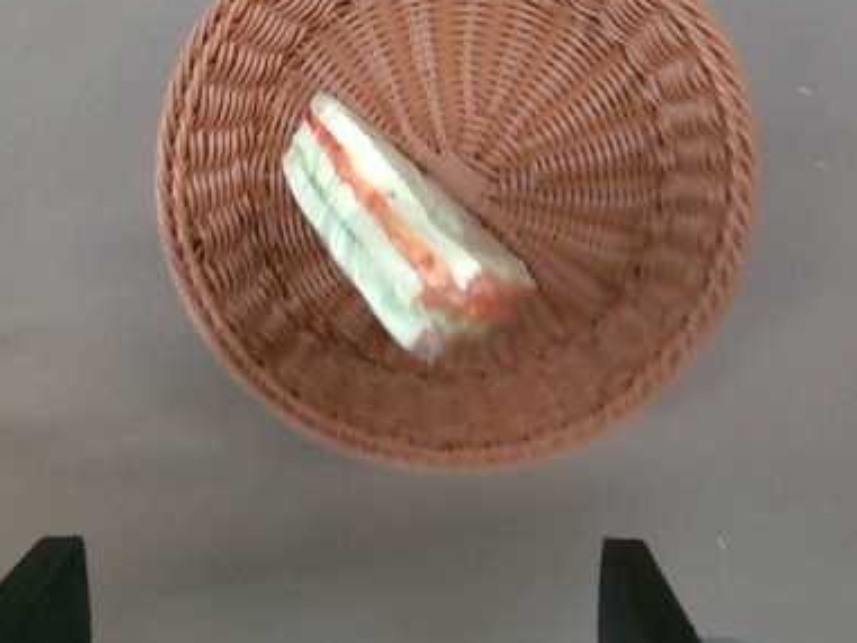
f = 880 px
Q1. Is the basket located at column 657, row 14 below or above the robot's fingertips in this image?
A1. Above.

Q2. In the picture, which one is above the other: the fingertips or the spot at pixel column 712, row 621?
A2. The fingertips.

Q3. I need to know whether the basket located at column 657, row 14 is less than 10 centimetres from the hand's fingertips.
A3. No.

